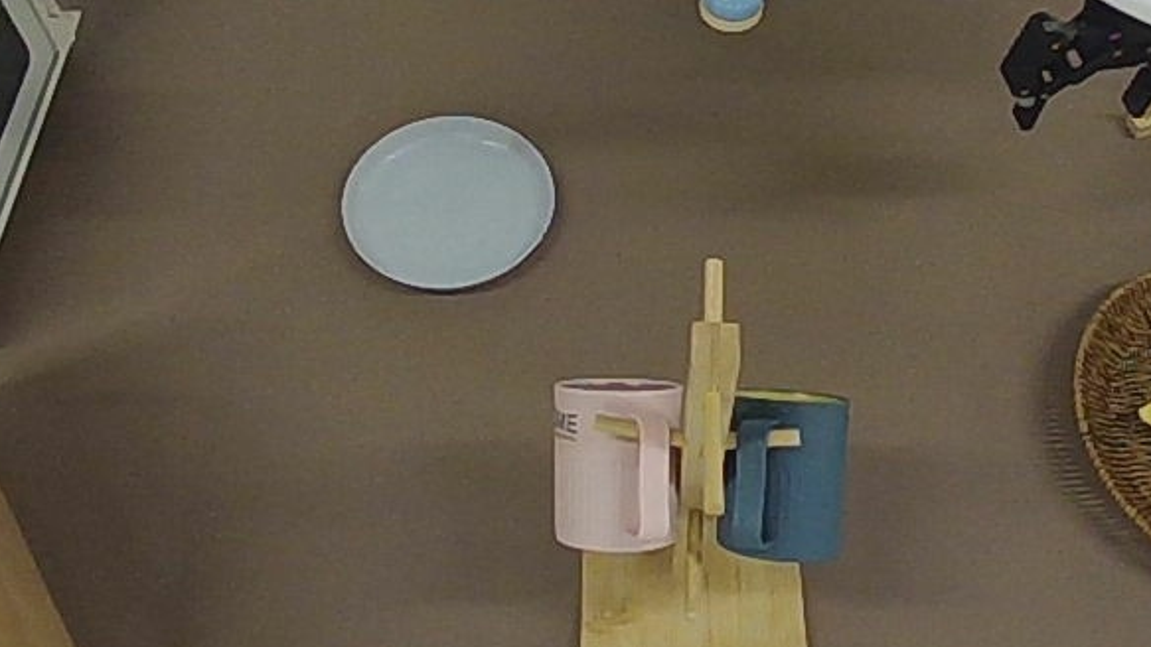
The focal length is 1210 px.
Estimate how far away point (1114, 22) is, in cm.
80.2
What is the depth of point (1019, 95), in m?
0.85
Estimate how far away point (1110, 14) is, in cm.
80.1
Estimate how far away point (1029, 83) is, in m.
0.85
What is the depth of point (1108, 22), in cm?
80.6
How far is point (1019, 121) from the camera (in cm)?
89.2
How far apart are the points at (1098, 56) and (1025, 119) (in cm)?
7.5
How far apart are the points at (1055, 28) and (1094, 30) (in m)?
0.03
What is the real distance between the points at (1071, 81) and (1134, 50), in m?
0.05
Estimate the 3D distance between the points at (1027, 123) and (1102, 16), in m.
0.11
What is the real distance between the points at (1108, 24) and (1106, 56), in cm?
3.3
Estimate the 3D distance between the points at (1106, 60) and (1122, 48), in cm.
1.8
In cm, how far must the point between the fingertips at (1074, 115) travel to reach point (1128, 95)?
4.5
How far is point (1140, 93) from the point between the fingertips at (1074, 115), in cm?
4.9
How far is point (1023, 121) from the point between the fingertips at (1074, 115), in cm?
5.2
